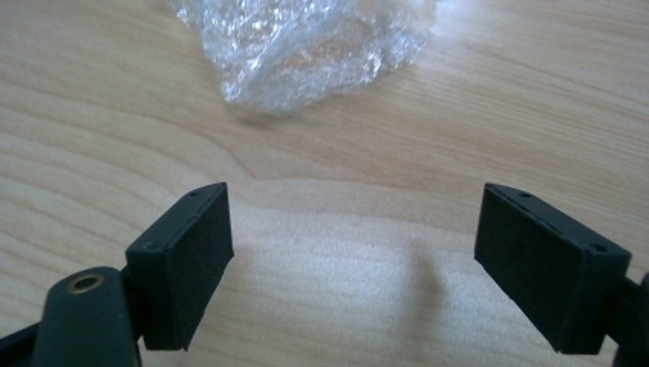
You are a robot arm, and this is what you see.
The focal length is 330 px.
**Question:** What distance is the spot at x=213, y=303 from the camera at? No need to be exact.
**Answer:** ~11 centimeters

**Question:** What distance is the crumpled plastic wrap located at x=297, y=46 from the camera at? No need to be exact.
**Answer:** ~14 centimeters

**Question:** What distance is the spot at x=590, y=295 from the camera at? No need to be exact.
**Answer:** ~6 centimeters

**Question:** What distance is the spot at x=103, y=259 from the camera at? No need to be exact.
**Answer:** ~11 centimeters

